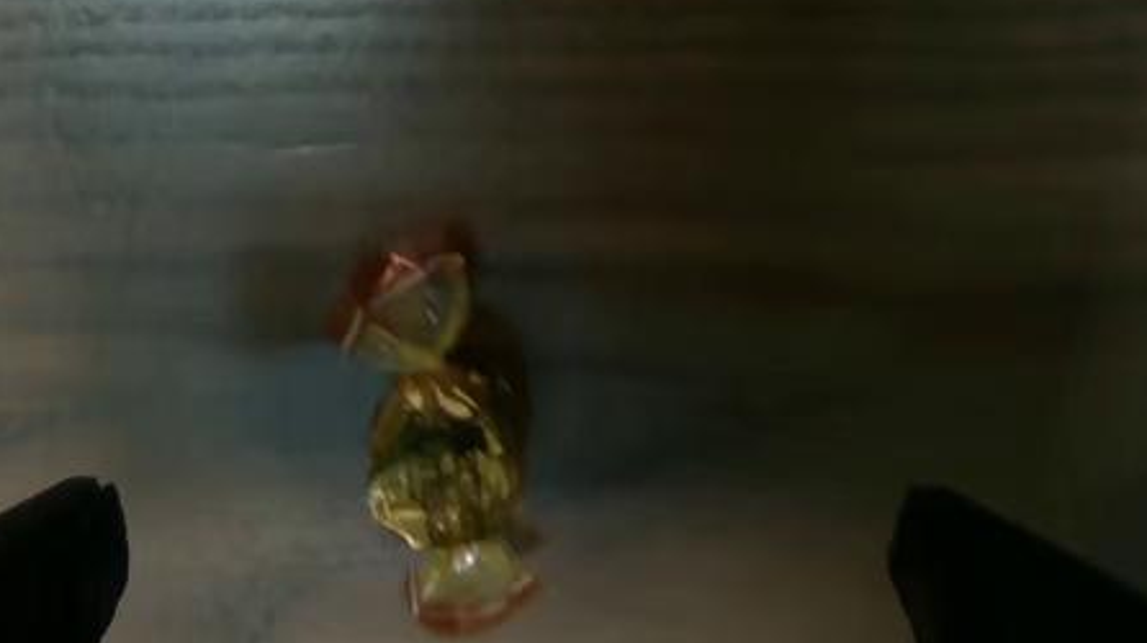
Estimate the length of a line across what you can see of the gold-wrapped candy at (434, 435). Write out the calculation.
True size: about 2.1 cm
Opposite edges: (371, 449), (527, 416)
Apparent size = sqrt((527 - 371)^2 + (449 - 416)^2) = 159 px
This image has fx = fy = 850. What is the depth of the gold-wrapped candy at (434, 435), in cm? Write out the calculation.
Depth = focal length * true size / apparent size = 850 * 2.1 / 159 = 11.2 cm
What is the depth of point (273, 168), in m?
0.108
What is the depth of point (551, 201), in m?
0.109
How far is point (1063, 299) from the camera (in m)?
0.112
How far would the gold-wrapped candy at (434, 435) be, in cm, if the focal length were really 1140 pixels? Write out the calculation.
Depth = focal length * true size / apparent size = 1140 * 2.1 / 159 = 15.1 cm
